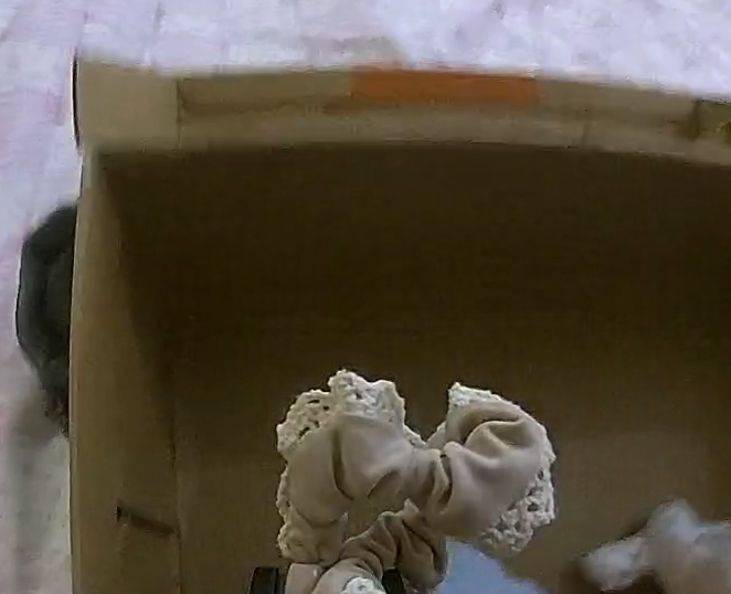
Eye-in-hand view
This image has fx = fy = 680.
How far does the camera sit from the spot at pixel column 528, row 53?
About 0.534 m

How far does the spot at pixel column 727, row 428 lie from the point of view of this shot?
About 0.251 m

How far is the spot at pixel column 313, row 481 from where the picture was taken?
About 0.112 m

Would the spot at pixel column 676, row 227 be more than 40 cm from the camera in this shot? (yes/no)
No

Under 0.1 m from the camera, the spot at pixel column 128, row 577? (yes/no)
No

